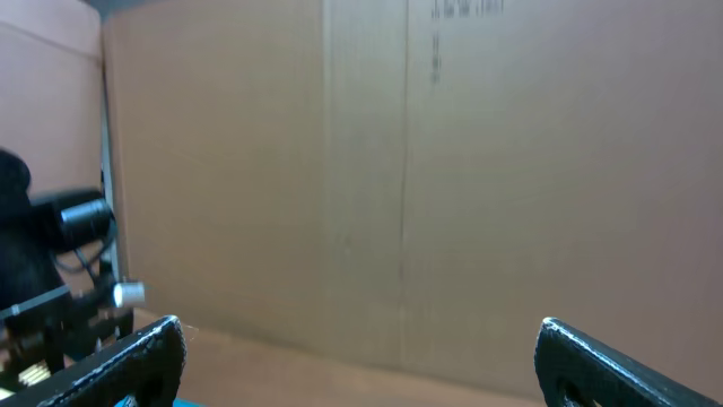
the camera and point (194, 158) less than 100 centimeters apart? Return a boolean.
true
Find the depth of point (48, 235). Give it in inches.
14.9 inches
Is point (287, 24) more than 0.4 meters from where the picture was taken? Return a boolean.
true
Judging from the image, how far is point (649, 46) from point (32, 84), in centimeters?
114.2 centimeters
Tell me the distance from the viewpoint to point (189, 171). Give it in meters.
0.831 meters
